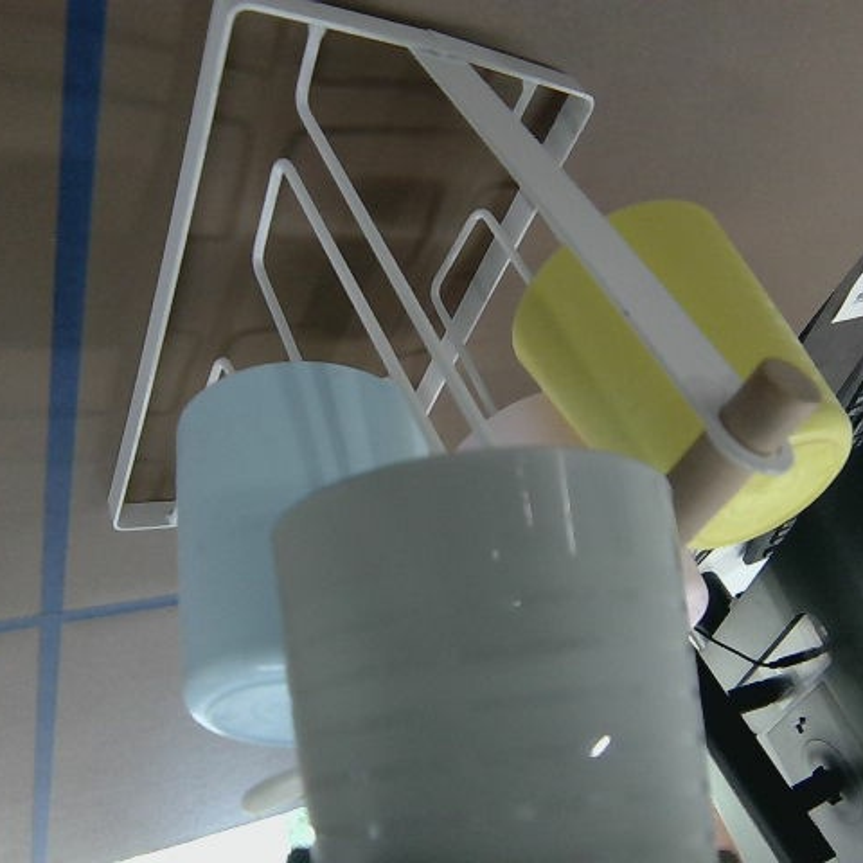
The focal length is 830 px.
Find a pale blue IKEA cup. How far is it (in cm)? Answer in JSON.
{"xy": [283, 430], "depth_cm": 21.3}
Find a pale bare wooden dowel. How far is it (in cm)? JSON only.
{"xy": [779, 396], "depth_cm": 15.5}
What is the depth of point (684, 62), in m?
0.309
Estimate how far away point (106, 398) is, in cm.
31.9
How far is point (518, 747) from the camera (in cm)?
10.1
